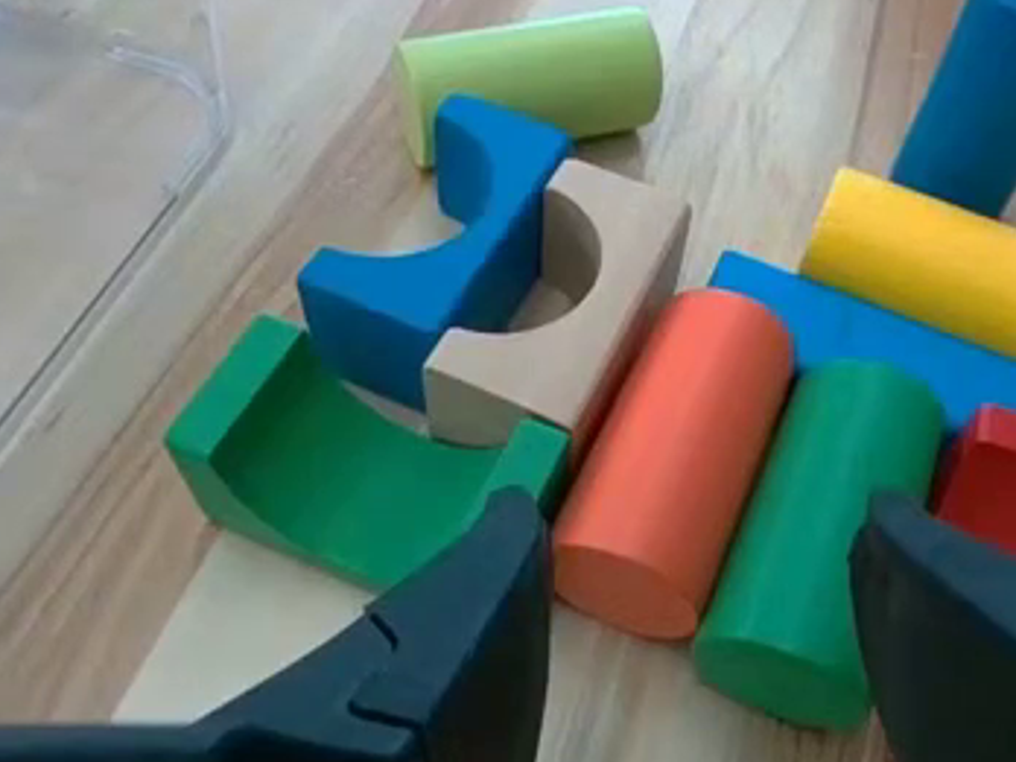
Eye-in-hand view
Q1. If the green wooden cylinder near <865, 416> had been mistakenly moved to exactly where the orange wooden cylinder near <670, 471> is, which way would it need to go back in the image, left or right?
(A) right (B) left
A1. A

Q2. Would the green wooden cylinder near <865, 416> mostly fit inside a crop of the image's left half?
(A) yes (B) no
A2. B

Q3. Would a robot that believes the yellow cylinder near <909, 252> is further left than the orange wooden cylinder near <670, 471> in this view be mistaken?
(A) yes (B) no
A3. A

